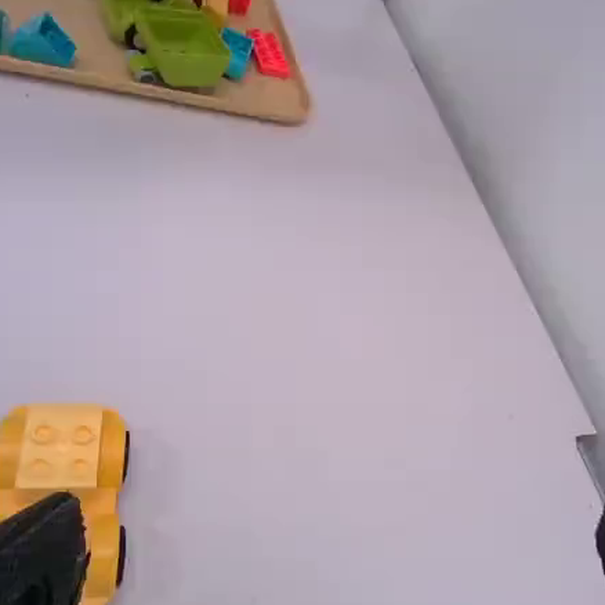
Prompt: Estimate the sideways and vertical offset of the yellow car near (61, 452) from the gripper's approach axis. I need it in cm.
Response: Left by 12.5 centimeters / down by 8.4 centimeters

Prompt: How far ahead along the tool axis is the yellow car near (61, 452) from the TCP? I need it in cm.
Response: ~11.9 centimeters

